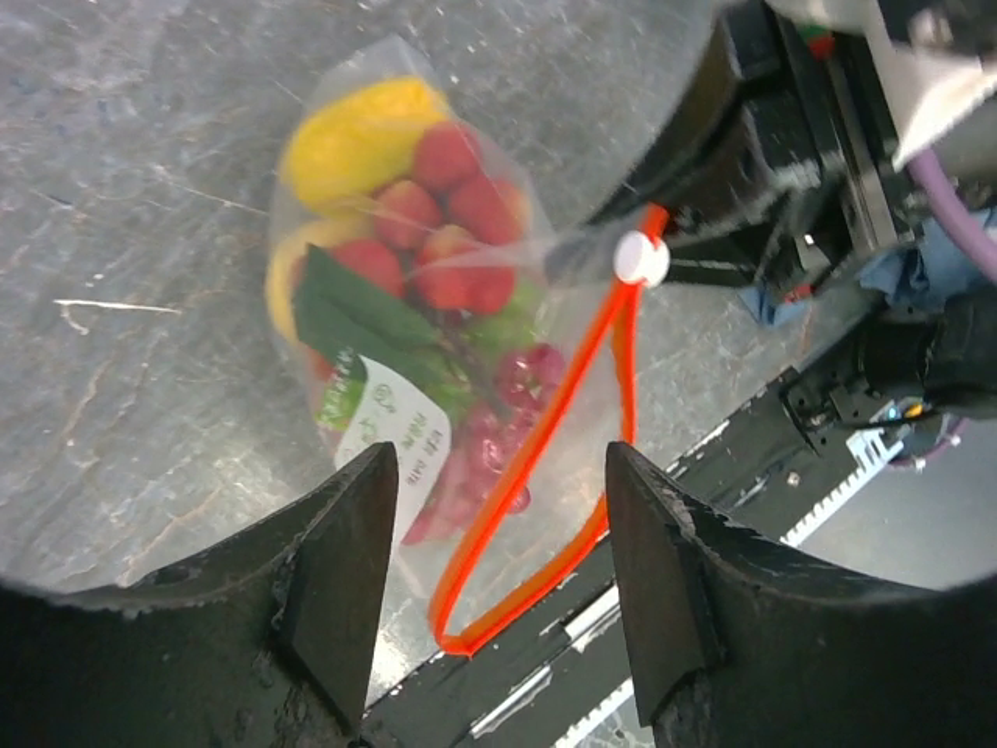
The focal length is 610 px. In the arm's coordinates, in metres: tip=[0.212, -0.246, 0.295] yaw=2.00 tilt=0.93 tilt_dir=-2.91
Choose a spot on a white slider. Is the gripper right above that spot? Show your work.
White slider: pixel (642, 261)
Spot straight below the gripper: (397, 411)
Gap right in the picture ≈ 0.051 m
Gap up in the picture ≈ 0.055 m
Picture right, in the arm's axes = (cos(yaw), sin(yaw)) = (cos(2.00), sin(2.00)) = (-0.416, 0.909)
Picture up, in the arm's axes = (-sin(yaw), cos(yaw)) = (-0.909, -0.416)
Move = gap right * picture right + gap up * picture up = 0.051 * (-0.416, 0.909) + 0.055 * (-0.909, -0.416) = (-0.071, 0.023) m
New position = tip + move = (0.212, -0.246) + (-0.071, 0.023) = (0.141, -0.223) m
Length of the move = sqrt((-0.071)^2 + 0.023^2) = 0.075 m
Lined up (within 0.02 m)? 0.075 >= 0.02, so no
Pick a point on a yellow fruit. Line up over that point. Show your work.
Yellow fruit: pixel (354, 147)
Spot straight below the gripper: (397, 411)
Gap right in the picture ≈ -0.031 m
Gap up in the picture ≈ 0.147 m
Picture right, in the arm's axes = (cos(yaw), sin(yaw)) = (cos(2.00), sin(2.00)) = (-0.416, 0.909)
Picture up, in the arm's axes = (-sin(yaw), cos(yaw)) = (-0.909, -0.416)
Move = gap right * picture right + gap up * picture up = -0.031 * (-0.416, 0.909) + 0.147 * (-0.909, -0.416) = (-0.121, -0.089) m
New position = tip + move = (0.212, -0.246) + (-0.121, -0.089) = (0.091, -0.335) m
Length of the move = sqrt((-0.121)^2 + (-0.089)^2) = 0.150 m
Lined up to begin with (within 0.02 m)? 0.150 >= 0.02, so no
